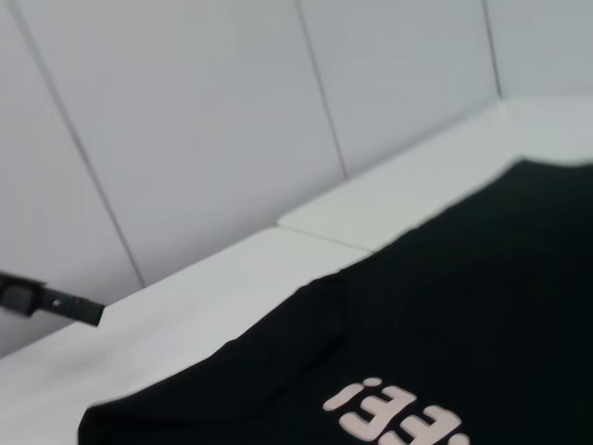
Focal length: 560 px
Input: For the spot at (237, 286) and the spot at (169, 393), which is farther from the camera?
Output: spot at (237, 286)
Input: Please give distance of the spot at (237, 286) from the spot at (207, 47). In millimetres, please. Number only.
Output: 358
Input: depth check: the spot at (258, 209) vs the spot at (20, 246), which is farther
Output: spot at (258, 209)
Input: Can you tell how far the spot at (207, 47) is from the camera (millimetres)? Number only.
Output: 812
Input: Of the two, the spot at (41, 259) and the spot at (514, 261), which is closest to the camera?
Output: spot at (514, 261)
